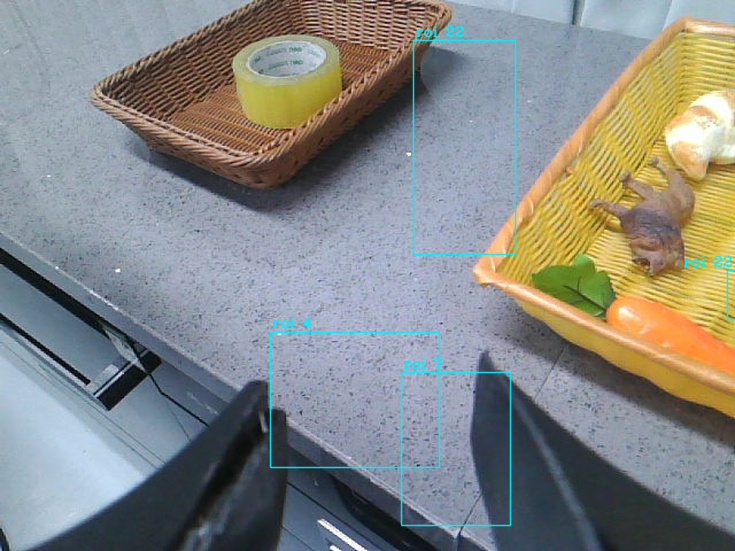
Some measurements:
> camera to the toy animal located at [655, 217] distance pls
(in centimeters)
41.0 cm
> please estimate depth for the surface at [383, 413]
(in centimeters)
36.5 cm
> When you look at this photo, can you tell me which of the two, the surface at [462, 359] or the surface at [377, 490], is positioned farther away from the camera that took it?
the surface at [462, 359]
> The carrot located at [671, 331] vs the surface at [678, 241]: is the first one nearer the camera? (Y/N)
Y
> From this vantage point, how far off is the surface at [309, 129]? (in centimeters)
49.1 cm
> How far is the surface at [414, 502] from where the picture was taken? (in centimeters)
32.5 cm
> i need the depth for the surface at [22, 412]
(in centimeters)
136.0 cm
